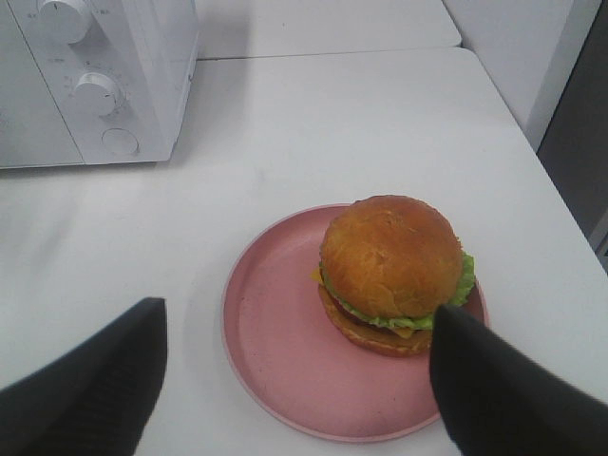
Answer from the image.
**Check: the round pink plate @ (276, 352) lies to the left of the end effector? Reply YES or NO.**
YES.

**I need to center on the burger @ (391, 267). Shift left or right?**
right

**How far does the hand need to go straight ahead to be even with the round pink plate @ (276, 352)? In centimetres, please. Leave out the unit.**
19.5

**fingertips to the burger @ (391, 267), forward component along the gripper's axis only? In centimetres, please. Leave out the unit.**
16.8

